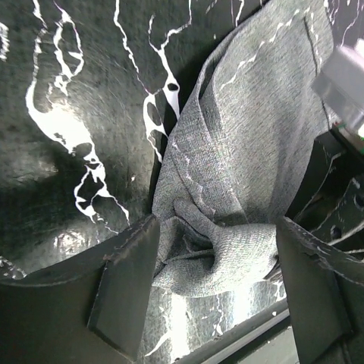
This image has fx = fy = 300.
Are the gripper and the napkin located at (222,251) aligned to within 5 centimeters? Yes
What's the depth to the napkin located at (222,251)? 18.2 centimeters
